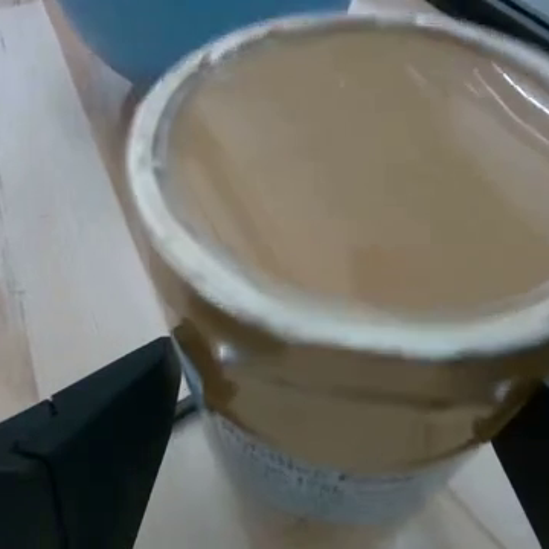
Q1. What left-right shift would put the TCP in line with the blue bowl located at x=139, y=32? Answer in a sentence.
A1. The TCP must translate sideways to align with the blue bowl, by 0.066 meters left.

Q2. how far till the fingertips are even with the blue bowl
Answer in a sentence.
A2. Depth-wise, along the approach, the blue bowl lies in front of the fingers by 0.114 meters.

Q3. In the wrist cam, what up/down offset separates the end effector's pointing axis from the blue bowl? Answer in a sentence.
A3. In the tool frame, the blue bowl's up/down displacement from the approach line is 0.077 meters up.

